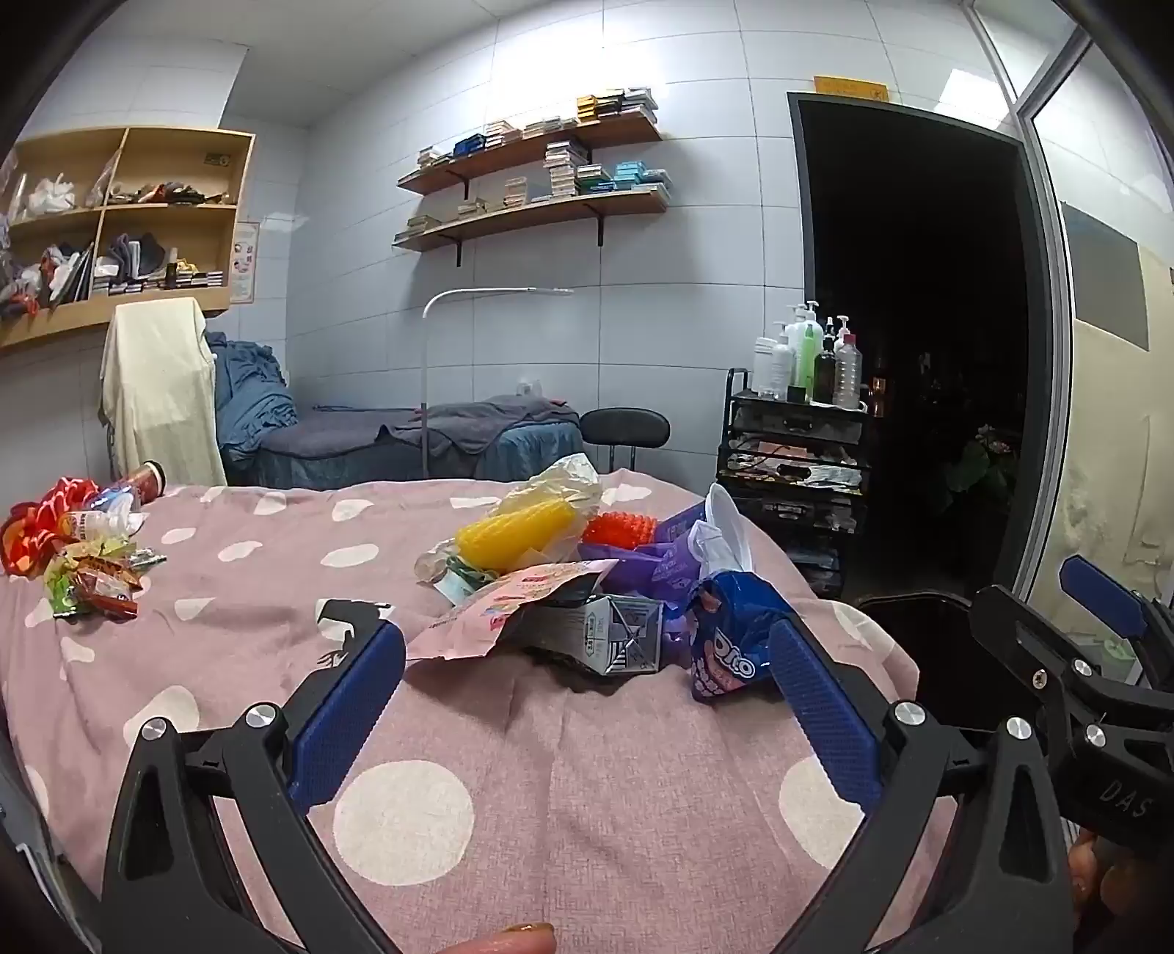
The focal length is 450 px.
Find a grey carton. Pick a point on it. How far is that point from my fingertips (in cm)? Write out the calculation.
Where the fingertips would meet: at (588, 610), depth ≈ 13.1 cm
Grey carton: at (595, 635), depth ≈ 24.9 cm
Ahead = object depth − fingertip depth = 24.9 − 13.1 = 11.8 cm
Right of the fingertips ≈ 0.4 cm
Down from the fingertips ≈ 4.7 cm
Distance = √(ahead² + right² + down²) = √(11.8² + 0.4² + 4.7²) = 12.7 cm
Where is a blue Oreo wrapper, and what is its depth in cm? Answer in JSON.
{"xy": [723, 646], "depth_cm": 19.2}
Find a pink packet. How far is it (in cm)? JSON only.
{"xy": [507, 610], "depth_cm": 22.6}
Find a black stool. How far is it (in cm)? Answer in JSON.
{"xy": [624, 430], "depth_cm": 152.8}
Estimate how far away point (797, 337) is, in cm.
104.9
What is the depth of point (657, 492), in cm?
57.8
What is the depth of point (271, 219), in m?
2.12
